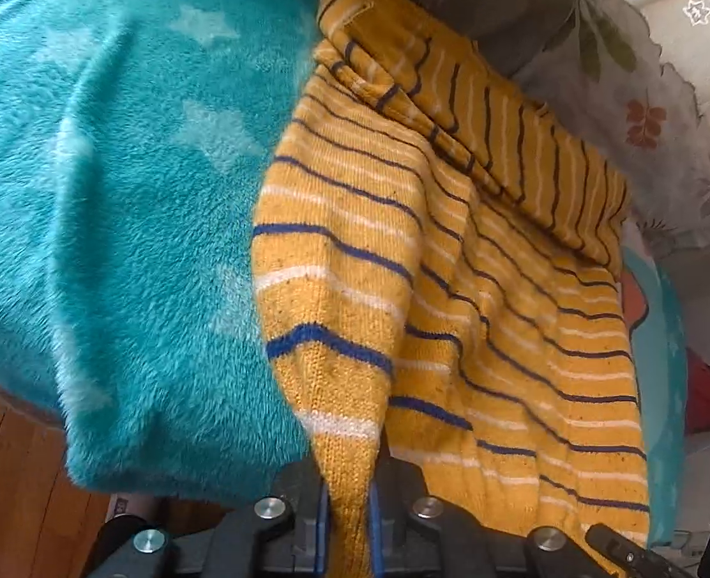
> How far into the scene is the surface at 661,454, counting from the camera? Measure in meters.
Approximately 0.396 m.
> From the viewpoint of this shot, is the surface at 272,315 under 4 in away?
No.
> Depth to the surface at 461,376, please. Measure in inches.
Approximately 8.4 in.
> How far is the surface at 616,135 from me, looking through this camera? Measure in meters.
Approximately 0.431 m.
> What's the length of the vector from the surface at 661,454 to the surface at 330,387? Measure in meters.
Approximately 0.558 m.
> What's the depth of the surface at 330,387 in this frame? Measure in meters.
Approximately 0.122 m.
